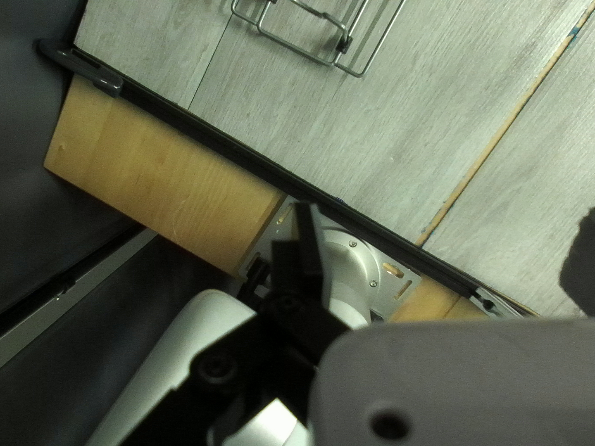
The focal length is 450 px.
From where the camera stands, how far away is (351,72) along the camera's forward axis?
0.481 metres

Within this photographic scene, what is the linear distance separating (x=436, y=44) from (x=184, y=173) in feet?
1.024

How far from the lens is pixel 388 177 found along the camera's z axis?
51.1cm

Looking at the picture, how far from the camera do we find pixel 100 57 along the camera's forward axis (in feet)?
1.666

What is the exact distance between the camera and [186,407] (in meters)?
0.088

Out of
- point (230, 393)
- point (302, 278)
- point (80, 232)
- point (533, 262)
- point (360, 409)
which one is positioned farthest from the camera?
point (80, 232)

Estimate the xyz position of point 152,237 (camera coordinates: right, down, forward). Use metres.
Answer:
(-0.307, 0.031, 0.919)

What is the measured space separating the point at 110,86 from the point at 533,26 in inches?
17.38

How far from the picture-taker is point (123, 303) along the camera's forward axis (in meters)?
0.721

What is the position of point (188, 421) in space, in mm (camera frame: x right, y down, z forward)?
(-21, 39, 86)

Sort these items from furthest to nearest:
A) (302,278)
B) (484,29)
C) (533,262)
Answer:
(533,262)
(484,29)
(302,278)

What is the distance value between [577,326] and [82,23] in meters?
0.570

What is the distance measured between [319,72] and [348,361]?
0.451m

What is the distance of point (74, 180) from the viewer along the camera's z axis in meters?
0.559

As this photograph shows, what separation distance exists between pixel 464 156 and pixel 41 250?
0.565 metres

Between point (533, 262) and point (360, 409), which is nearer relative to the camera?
point (360, 409)

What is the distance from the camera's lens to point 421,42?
18.39 inches

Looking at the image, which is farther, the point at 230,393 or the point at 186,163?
the point at 186,163

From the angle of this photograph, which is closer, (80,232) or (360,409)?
(360,409)

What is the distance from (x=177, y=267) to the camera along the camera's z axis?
0.895m

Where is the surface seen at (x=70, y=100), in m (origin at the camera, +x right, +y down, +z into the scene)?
(-0.280, -0.151, 0.528)

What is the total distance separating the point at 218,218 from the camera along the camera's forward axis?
54.9 cm

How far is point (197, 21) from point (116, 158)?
0.191 meters
